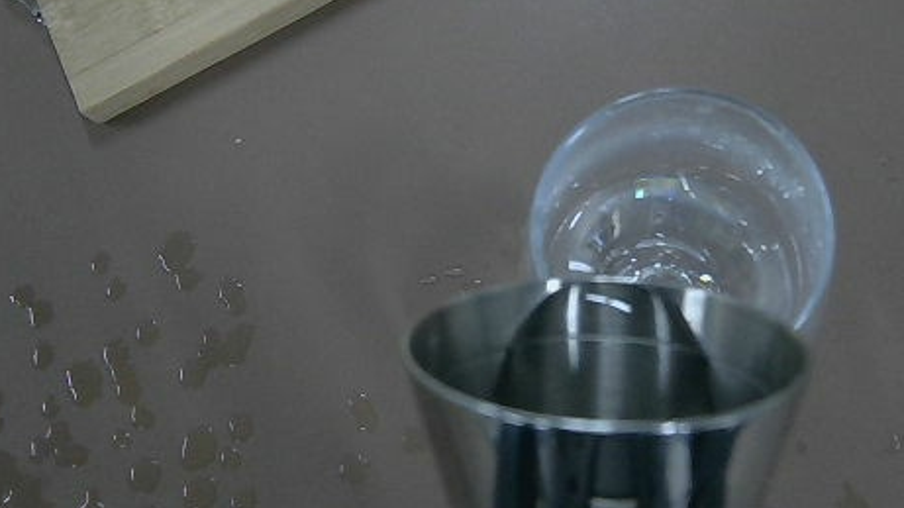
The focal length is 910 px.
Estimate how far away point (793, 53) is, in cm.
40.4
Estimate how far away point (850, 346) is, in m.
0.363
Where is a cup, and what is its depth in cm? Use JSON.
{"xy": [571, 495], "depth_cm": 22.0}
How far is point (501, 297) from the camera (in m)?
0.292
